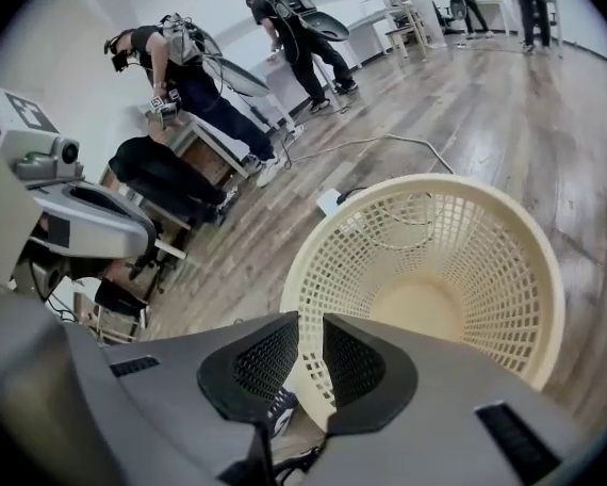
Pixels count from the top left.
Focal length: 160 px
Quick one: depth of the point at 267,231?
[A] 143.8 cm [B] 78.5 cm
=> B
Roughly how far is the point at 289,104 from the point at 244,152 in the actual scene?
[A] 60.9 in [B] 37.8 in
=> B
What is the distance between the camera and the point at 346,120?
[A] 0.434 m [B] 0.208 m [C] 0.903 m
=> C
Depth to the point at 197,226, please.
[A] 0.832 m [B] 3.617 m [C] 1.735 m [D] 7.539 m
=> C
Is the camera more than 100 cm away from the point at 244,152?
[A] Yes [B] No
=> A
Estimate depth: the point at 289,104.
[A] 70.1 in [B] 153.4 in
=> A
